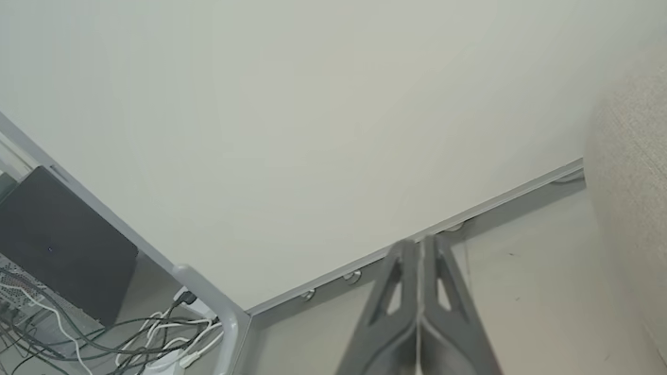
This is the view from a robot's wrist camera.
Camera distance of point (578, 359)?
roughly 55.8 centimeters
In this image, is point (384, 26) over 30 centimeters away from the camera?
yes
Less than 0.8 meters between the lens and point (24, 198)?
no
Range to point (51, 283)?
roughly 148.5 centimeters
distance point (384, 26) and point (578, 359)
roughly 52.7 centimeters
